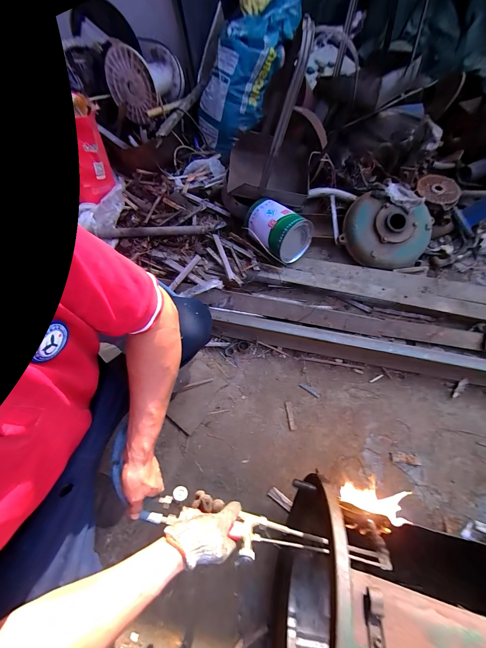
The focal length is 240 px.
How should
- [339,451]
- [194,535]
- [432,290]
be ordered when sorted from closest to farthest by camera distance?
[194,535], [339,451], [432,290]

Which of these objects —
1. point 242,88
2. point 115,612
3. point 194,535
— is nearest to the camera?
point 115,612

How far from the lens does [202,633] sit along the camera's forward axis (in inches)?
22.70

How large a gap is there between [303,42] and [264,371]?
3.180 ft

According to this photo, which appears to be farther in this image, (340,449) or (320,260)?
(320,260)

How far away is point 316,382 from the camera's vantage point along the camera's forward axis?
82.3cm

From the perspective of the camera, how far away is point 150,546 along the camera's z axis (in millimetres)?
393

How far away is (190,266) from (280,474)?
2.469 feet

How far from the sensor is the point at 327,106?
1120 mm

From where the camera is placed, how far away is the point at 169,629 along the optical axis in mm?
583

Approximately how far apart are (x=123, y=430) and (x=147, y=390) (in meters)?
0.160

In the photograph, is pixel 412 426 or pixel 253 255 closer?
pixel 412 426

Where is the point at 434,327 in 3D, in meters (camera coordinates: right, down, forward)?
(0.666, 0.013, 0.846)

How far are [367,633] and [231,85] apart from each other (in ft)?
5.394

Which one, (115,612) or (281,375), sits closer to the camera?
(115,612)

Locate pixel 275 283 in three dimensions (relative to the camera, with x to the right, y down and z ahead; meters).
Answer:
(0.128, -0.156, 0.951)

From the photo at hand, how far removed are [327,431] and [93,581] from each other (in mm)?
628

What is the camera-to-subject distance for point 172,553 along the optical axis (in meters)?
0.384

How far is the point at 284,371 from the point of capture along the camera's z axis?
84.1 cm

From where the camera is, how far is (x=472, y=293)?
911 mm

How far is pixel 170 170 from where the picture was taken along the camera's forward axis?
45.58 inches

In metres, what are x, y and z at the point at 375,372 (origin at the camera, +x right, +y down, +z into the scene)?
(0.447, 0.163, 0.822)

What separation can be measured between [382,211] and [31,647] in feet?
4.245
